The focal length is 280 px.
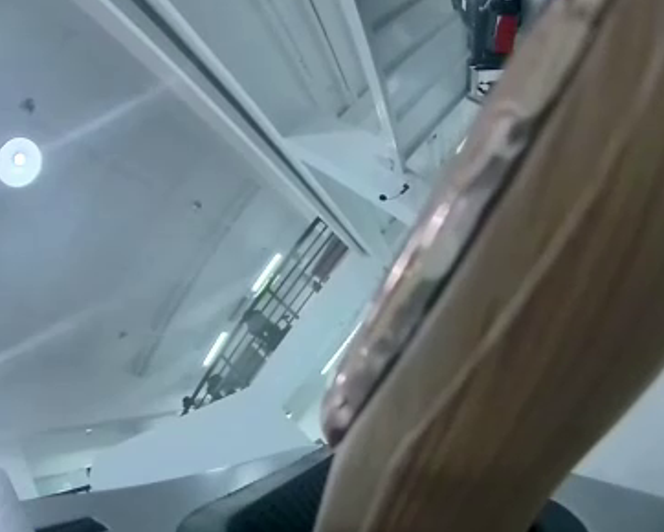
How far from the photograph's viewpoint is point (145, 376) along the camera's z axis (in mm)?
4793

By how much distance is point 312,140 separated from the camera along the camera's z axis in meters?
1.544

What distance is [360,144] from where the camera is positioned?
1.387 m

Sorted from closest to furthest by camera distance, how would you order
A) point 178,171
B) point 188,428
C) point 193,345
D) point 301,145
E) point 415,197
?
point 415,197
point 301,145
point 188,428
point 178,171
point 193,345

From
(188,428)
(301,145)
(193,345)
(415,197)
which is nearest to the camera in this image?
(415,197)

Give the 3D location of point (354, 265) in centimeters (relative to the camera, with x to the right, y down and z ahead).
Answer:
(32.0, -1.7, 396.1)

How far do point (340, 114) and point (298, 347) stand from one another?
3.026m

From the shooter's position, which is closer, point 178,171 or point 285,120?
point 285,120

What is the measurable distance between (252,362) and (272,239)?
194.1cm

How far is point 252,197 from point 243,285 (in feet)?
4.859

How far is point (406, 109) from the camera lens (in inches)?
37.29

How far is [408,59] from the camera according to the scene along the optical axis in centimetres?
79.7

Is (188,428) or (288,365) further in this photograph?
(288,365)

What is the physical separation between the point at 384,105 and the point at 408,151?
1.035 ft

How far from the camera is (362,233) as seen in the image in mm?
3049

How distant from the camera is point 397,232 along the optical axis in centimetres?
378.3

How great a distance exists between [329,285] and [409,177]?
9.350 ft

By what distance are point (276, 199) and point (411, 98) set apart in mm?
3892

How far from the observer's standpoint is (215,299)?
463.6cm

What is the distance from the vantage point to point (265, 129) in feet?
5.806

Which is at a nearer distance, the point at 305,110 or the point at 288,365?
the point at 305,110

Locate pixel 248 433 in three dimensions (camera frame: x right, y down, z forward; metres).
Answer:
(-0.793, 1.441, 2.198)

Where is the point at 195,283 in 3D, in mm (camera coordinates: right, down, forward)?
(-2406, 261, 4816)
